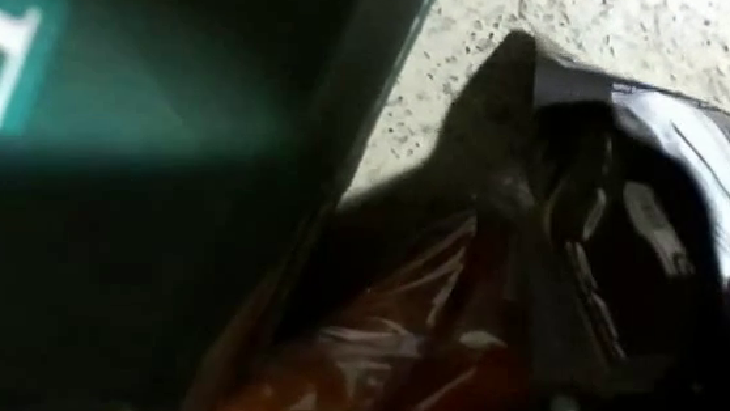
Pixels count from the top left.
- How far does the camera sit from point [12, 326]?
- Approx. 10.7 centimetres.
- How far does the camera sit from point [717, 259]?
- Approx. 15.7 centimetres.
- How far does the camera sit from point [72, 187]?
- Approx. 10.5 centimetres.
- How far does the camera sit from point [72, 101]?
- Approx. 10.3 centimetres.
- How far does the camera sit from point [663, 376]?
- Approx. 12.6 centimetres.
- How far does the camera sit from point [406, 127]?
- Approx. 38.8 centimetres.
